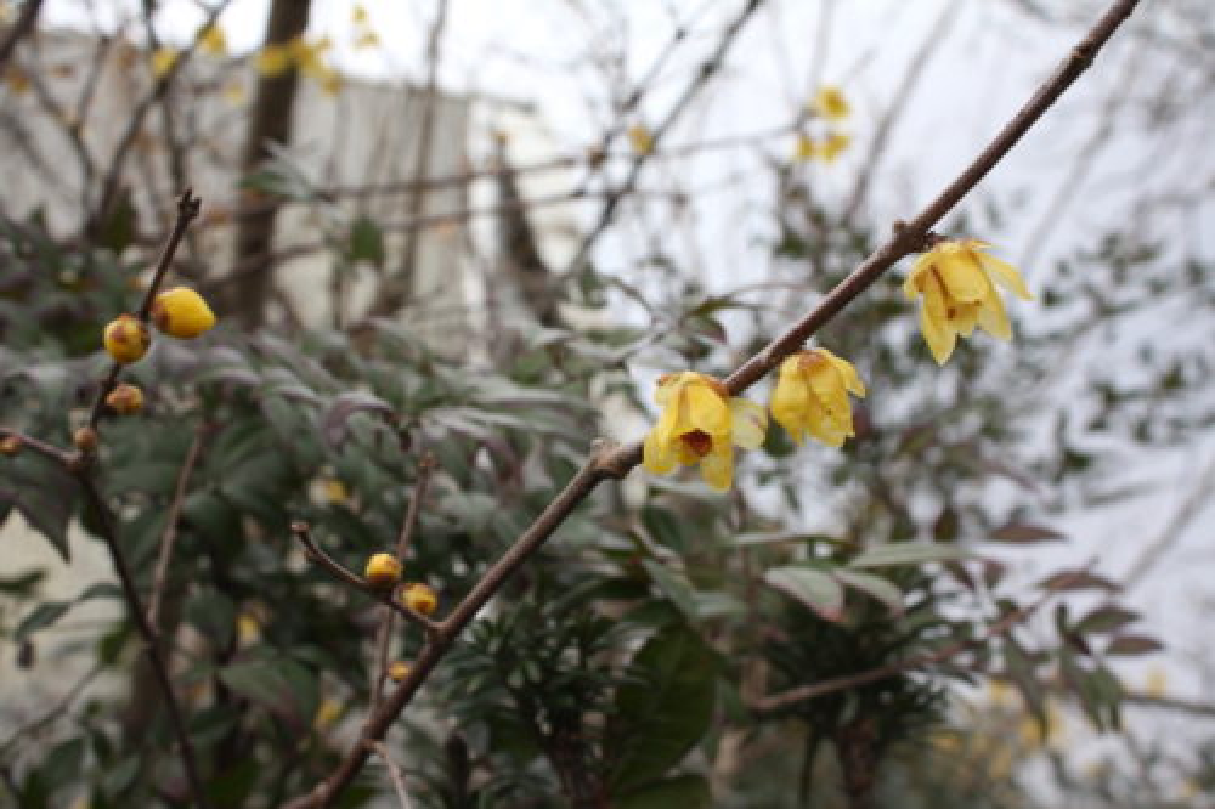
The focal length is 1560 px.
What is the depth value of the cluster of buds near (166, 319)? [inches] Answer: Approximately 12.1 inches.
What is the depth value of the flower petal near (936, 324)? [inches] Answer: Approximately 11.9 inches.
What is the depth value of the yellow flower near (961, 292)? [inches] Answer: Approximately 11.6 inches.
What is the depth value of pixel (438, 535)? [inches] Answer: Approximately 17.4 inches.
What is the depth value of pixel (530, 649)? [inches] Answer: Approximately 15.2 inches.
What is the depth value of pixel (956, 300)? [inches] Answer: Approximately 11.8 inches.
